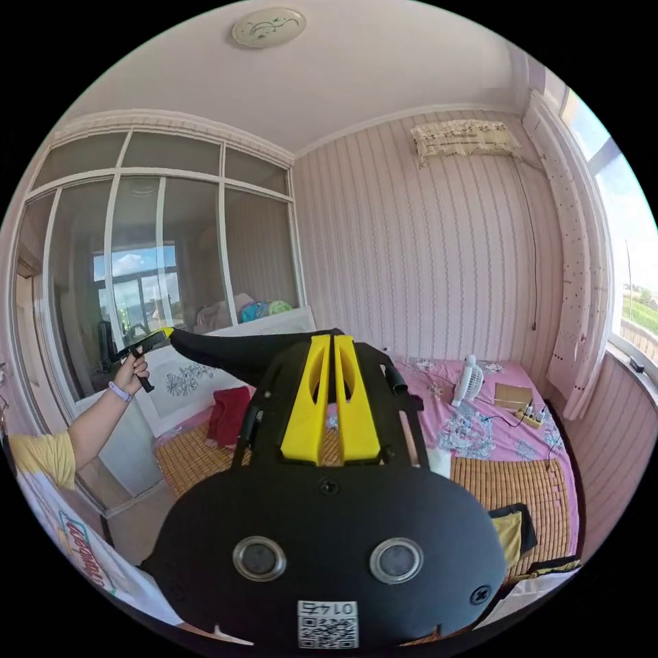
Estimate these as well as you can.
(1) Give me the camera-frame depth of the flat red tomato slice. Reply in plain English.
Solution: No flat red tomato slice in view, so I can't say.
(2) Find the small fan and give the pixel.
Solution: [467, 387]
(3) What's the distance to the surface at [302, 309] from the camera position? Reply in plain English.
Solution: The distance between the lens and the surface at [302, 309] is 2.13 m.
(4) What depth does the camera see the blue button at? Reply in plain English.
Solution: This photo doesn't show any blue button.
